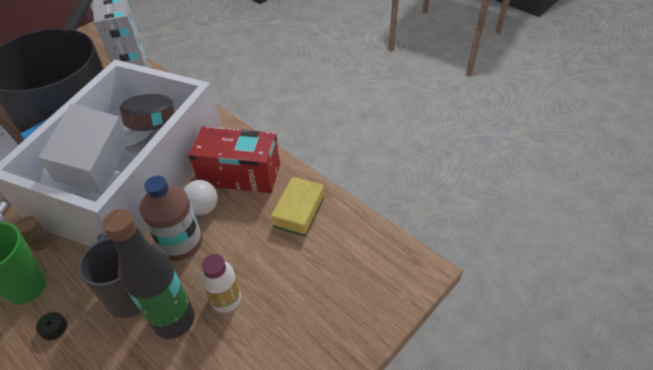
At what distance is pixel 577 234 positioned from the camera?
1.618 metres

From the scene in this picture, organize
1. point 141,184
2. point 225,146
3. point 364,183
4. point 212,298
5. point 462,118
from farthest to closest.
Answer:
point 462,118 > point 364,183 > point 225,146 > point 141,184 > point 212,298

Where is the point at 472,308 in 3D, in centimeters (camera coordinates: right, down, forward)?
(42.8, 36.3, 145.7)

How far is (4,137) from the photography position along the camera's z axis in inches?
36.59

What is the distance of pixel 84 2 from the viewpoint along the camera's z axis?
102.9cm

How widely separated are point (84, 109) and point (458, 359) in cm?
112.0

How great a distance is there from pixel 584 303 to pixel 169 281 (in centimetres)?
129.9

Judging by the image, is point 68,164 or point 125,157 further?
point 125,157

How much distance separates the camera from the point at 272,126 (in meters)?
1.995

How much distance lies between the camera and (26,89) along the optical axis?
3.366 feet

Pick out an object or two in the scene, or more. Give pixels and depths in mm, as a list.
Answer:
- can (146, 112): 792 mm
- bottle (170, 219): 690 mm

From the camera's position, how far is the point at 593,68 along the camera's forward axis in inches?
86.28

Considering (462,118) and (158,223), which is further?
(462,118)

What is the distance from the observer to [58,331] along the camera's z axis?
26.76 inches

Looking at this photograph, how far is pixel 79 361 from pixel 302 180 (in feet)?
1.343

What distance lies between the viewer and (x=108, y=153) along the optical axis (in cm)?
74.2

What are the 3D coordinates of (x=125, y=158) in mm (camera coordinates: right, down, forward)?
(-365, -48, 905)

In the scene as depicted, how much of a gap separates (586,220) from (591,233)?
53 mm
